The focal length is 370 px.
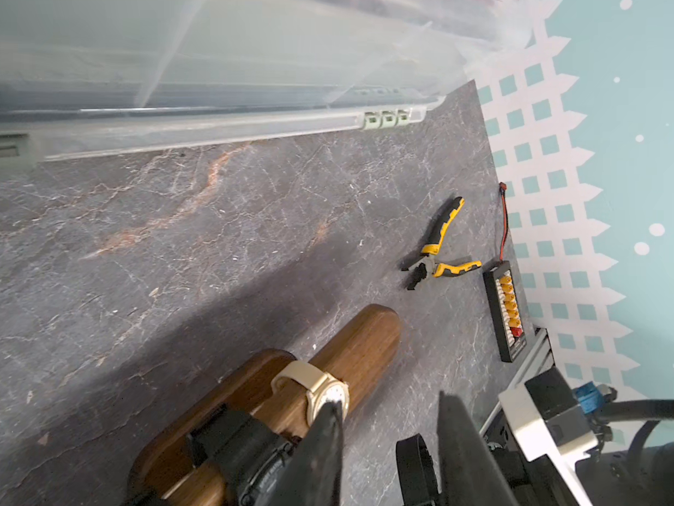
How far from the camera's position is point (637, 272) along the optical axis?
55.4cm

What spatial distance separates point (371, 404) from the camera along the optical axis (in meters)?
0.399

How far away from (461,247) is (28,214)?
47.3 cm

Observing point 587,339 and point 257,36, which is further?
point 587,339

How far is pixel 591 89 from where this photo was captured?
52.5 centimetres

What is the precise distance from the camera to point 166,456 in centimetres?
26.1

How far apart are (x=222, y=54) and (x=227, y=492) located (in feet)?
0.650

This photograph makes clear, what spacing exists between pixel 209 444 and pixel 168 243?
0.134 meters

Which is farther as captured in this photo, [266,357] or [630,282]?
[630,282]

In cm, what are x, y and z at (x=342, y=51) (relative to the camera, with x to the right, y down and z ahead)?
(0.3, -9.5, 17.7)

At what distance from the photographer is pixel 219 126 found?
0.197 meters

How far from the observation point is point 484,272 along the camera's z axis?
0.576 metres

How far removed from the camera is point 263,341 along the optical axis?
0.330 m

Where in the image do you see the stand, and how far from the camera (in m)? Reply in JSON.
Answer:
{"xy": [359, 349], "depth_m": 0.281}

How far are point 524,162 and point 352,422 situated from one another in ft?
1.734

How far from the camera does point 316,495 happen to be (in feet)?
0.245

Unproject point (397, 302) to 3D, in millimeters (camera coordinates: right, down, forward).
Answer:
(76, 53, 438)

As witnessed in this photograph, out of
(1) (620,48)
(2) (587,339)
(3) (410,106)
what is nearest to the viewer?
(3) (410,106)
